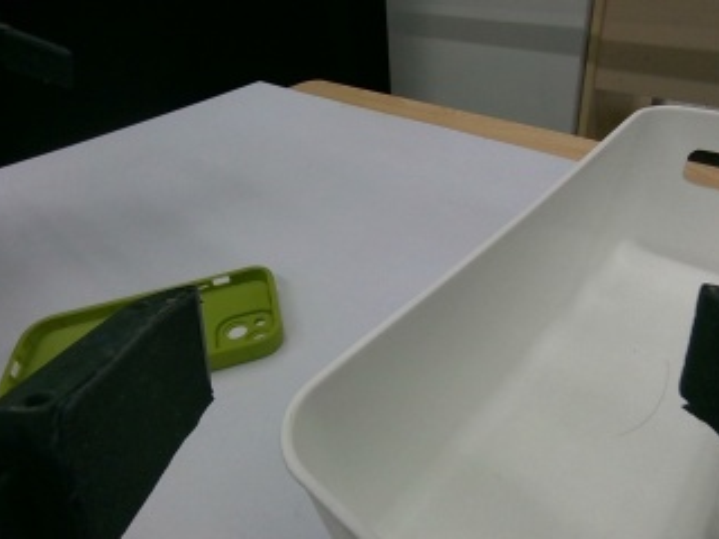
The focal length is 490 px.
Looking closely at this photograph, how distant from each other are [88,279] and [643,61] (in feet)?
4.719

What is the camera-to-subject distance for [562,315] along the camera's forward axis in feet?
0.867

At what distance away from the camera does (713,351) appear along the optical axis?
8.1 cm

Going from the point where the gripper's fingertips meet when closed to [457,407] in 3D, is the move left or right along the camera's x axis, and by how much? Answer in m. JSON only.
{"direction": "right", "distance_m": 0.024}

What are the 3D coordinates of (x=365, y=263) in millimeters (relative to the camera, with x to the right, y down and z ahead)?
(5, -4, 338)

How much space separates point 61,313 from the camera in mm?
321

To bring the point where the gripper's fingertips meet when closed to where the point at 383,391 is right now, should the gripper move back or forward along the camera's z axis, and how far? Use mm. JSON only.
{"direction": "forward", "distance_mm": 49}

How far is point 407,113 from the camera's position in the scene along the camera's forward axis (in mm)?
612

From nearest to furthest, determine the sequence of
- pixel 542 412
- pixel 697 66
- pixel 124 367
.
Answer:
1. pixel 124 367
2. pixel 542 412
3. pixel 697 66

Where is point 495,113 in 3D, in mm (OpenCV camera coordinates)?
(469, -538, 1644)

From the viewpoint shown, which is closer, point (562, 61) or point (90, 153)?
point (90, 153)

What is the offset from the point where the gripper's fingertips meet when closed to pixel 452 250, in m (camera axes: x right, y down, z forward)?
(0.047, -0.020, 0.226)

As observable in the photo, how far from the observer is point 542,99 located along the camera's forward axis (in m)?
1.490

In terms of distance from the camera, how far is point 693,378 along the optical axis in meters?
0.086

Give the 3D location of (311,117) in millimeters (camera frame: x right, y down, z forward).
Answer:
(-57, -183, 594)

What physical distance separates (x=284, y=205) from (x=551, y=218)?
263 mm

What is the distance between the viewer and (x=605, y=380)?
23.0 cm

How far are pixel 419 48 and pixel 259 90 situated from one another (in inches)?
48.13

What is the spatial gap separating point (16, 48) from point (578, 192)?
0.360m

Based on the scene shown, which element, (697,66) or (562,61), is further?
(562,61)

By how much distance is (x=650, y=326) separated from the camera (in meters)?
0.253

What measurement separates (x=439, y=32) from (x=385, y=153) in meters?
1.384

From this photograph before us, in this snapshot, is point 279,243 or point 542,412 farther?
point 279,243

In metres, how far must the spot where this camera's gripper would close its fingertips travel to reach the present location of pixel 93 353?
0.069

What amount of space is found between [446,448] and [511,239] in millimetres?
94

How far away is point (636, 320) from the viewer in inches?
10.16

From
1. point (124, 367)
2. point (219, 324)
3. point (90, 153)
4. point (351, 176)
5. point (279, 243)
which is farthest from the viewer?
point (90, 153)
